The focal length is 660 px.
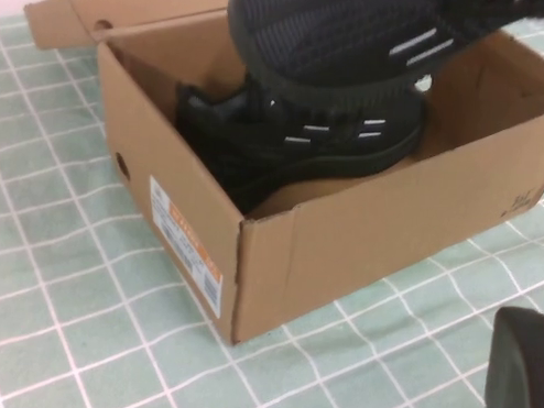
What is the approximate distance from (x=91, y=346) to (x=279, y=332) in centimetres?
12.7

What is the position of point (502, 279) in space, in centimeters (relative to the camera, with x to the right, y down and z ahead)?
(18.4, 6.1, 52.5)

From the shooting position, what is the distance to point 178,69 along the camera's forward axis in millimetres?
538

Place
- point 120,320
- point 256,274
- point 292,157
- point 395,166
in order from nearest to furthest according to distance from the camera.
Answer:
1. point 256,274
2. point 120,320
3. point 292,157
4. point 395,166

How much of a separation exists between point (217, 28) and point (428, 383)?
315mm

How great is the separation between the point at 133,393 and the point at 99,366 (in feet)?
0.100

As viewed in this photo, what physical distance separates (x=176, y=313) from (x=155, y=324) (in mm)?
17

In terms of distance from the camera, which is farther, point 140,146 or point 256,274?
point 140,146

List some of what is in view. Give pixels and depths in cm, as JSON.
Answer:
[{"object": "box", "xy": [387, 229], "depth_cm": 46.3}]

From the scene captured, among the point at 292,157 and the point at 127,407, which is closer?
the point at 127,407

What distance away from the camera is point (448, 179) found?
1.520 ft

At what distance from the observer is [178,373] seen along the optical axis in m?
0.441

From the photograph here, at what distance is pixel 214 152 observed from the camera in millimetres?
499

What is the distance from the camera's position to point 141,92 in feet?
1.473

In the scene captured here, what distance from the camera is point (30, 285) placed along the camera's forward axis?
0.481 meters

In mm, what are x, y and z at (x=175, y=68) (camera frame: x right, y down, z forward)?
(-77, -108, 536)

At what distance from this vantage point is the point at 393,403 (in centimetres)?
44.0

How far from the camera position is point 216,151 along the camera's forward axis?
0.498m
